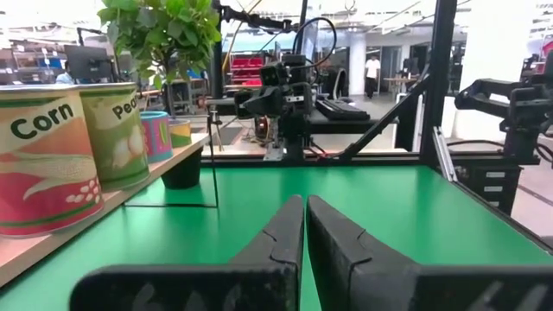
**I need to know which is nearer the camera, pixel [240, 246] or pixel [218, 63].
(A) pixel [240, 246] (B) pixel [218, 63]**
(A) pixel [240, 246]

**how far away is pixel [23, 291] from pixel [156, 71]
(A) 2in (B) 16in (C) 4in (D) 8in**
(B) 16in

**How far is pixel [345, 205] from me, looking through this camera?
(A) 22in (B) 14in (C) 9in**
(A) 22in

**Report the depth value at pixel [300, 141].
(A) 7in (B) 30in (C) 14in (D) 64in**
(B) 30in

**I need the actual distance from pixel [300, 141] to pixel [218, 63], not the on-screen one.
(A) 25in (B) 40in**
(A) 25in

**If I'm looking through this camera, how far away is pixel [156, 71]?
(A) 9in (B) 14in (C) 22in**
(C) 22in

**Find which of pixel [23, 291] and pixel [249, 199] lies farther from the camera.
(A) pixel [23, 291] (B) pixel [249, 199]**
(B) pixel [249, 199]

**Based on this photo, what's the distance between pixel [240, 246] and pixel [249, 199]?
(A) 10in (B) 6in**
(B) 6in

